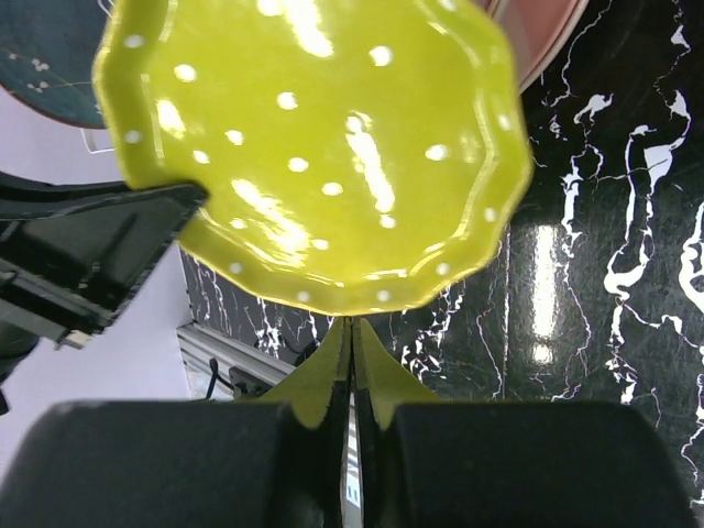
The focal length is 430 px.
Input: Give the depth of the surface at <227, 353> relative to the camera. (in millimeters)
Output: Approx. 717 mm.
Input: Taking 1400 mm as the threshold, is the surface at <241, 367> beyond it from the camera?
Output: No.
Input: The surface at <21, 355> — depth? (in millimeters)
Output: Approx. 234 mm.
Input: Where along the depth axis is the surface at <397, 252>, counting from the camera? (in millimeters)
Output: Approx. 230 mm.
